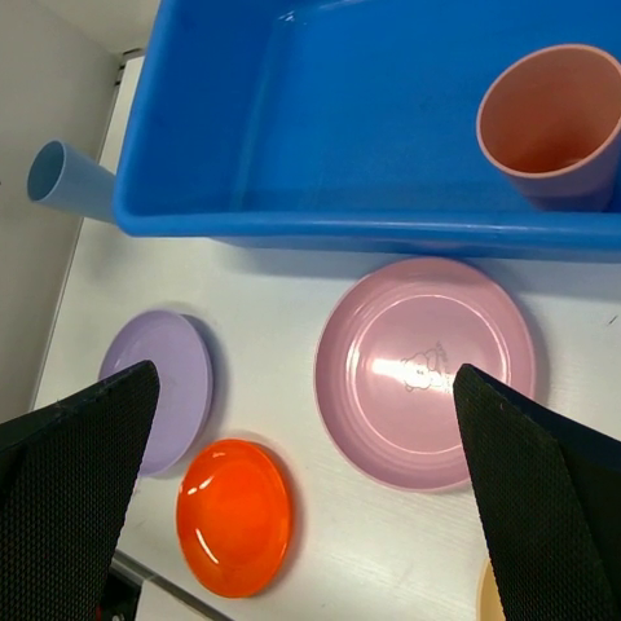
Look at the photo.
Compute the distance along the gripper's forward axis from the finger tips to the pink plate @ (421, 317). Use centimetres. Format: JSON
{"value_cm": 20.7}
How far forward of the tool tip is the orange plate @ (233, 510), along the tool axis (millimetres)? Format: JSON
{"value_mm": 93}
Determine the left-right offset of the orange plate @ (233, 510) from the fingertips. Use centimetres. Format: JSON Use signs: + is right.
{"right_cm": -8.8}
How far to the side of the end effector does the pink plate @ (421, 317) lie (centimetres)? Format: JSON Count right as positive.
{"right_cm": 9.1}
